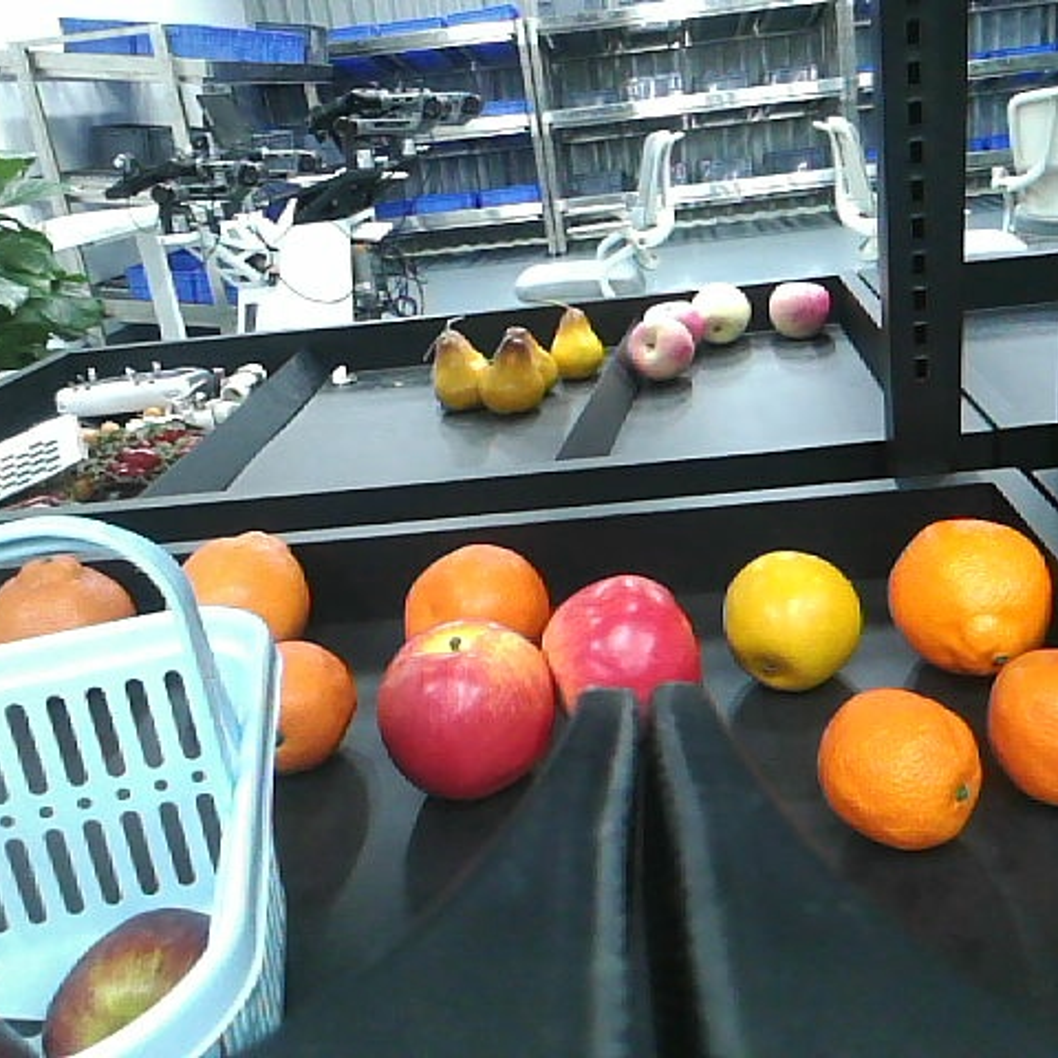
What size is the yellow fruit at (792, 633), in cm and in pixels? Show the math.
Actual span ≈ 8.1 cm
Edges: (792, 552), (792, 688)
Span in pixels = 688 − 552 = 136 px
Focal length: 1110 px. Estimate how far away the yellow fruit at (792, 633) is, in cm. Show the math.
Depth = focal length × actual span ÷ span in pixels = 1110 × 8.1 ÷ 136 = 66.1 cm
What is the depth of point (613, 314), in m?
1.479
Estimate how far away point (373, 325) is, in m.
1.532
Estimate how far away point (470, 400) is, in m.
1.307
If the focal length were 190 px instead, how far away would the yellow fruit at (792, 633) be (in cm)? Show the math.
Depth = focal length × actual span ÷ span in pixels = 190 × 8.1 ÷ 136 = 11.3 cm
